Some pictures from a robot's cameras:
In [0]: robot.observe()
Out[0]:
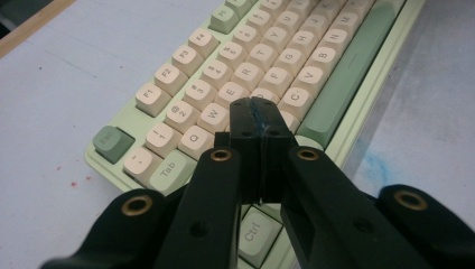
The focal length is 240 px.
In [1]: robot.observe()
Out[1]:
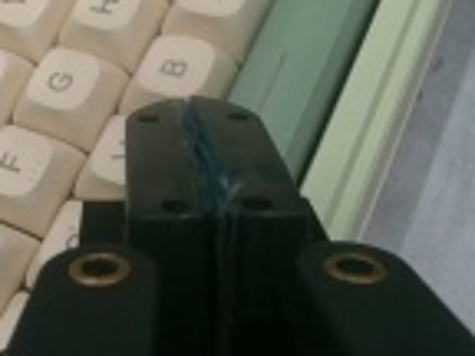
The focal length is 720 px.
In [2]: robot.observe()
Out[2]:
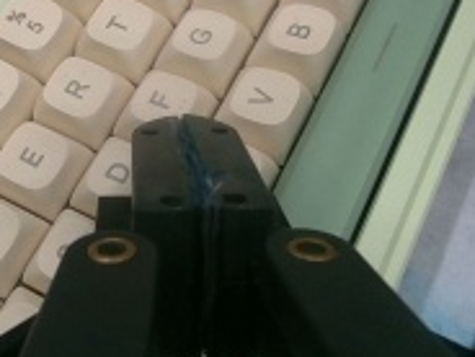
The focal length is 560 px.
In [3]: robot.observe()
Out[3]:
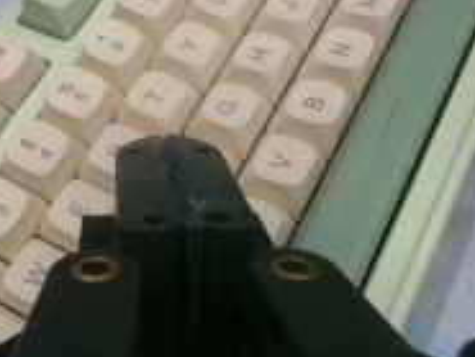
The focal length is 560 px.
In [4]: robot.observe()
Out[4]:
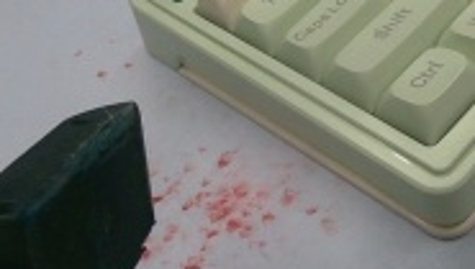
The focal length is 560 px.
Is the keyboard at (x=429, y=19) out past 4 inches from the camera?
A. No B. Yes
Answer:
B
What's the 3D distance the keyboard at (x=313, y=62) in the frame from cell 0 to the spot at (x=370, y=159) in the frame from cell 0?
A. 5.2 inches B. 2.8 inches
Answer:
B
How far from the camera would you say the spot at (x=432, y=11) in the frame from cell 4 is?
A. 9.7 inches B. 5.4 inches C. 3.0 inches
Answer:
B
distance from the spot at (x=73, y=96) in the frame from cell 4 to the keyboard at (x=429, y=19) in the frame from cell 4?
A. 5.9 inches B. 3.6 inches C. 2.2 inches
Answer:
A
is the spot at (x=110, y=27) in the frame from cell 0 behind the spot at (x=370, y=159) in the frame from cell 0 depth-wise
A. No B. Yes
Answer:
B
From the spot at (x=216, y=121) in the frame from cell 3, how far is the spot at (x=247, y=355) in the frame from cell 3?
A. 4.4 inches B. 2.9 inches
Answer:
B
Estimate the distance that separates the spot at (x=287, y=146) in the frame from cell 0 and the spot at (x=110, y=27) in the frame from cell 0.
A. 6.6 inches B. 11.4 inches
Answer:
B
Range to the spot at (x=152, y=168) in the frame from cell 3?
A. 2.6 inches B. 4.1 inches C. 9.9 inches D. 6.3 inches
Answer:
B
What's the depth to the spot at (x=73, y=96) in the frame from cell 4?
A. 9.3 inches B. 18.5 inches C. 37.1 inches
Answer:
A
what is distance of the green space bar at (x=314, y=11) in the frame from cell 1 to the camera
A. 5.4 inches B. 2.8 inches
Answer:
A
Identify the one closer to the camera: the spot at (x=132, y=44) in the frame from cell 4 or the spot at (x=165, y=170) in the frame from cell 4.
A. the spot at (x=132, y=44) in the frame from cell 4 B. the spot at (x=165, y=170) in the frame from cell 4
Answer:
B
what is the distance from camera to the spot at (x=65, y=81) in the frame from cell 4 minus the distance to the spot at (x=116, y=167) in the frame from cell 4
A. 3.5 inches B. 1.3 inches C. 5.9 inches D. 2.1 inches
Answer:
C
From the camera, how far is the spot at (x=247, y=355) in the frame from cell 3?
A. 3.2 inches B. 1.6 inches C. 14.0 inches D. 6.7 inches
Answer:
A
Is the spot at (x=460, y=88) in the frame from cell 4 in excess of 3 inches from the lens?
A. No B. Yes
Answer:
B
